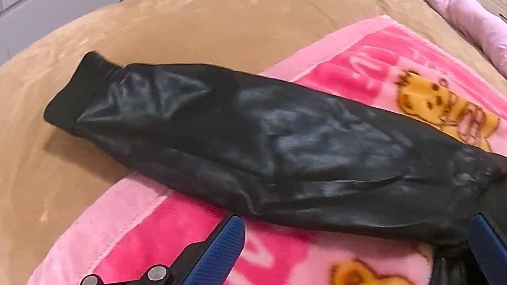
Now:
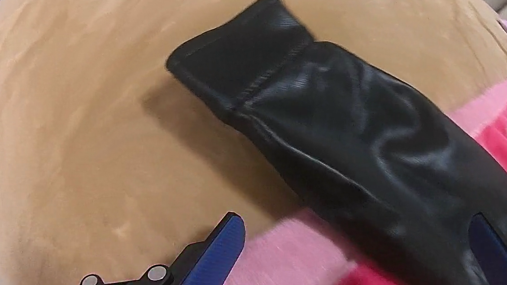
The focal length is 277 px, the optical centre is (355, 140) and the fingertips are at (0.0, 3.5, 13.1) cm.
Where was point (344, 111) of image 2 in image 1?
[138, 102]
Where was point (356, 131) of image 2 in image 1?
[148, 110]
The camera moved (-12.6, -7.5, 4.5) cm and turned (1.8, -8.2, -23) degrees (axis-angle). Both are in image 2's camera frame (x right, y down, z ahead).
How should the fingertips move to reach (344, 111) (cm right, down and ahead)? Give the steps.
Same point in image 1: (138, 102)
Lens distortion: too large to triangulate
Estimated depth ≈ 16.6 cm
Right of the camera = (x - centre x) × depth / focal length = (344 - 355) × 16.6 / 277 = -0.7 cm
Down from the camera = (y - centre y) × depth / focal length = (111 - 140) × 16.6 / 277 = -1.7 cm
Offset = (right, down, depth) - fingertips = (-0.7, -1.7, 16.6) - (0.0, 3.5, 13.1) = (-0.7, -5.2, 3.5) cm
Between the fingers? no
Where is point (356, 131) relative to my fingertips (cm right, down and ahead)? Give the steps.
Same point in image 1: (148, 110)
Lens distortion: too large to triangulate
Estimated depth ≈ 16.6 cm
Right of the camera = (x - centre x) × depth / focal length = (356 - 355) × 16.6 / 277 = 0.1 cm
Down from the camera = (y - centre y) × depth / focal length = (131 - 140) × 16.6 / 277 = -0.5 cm
Offset = (right, down, depth) - fingertips = (0.1, -0.5, 16.6) - (0.0, 3.5, 13.1) = (0.1, -4.0, 3.5) cm
Between the fingers? no
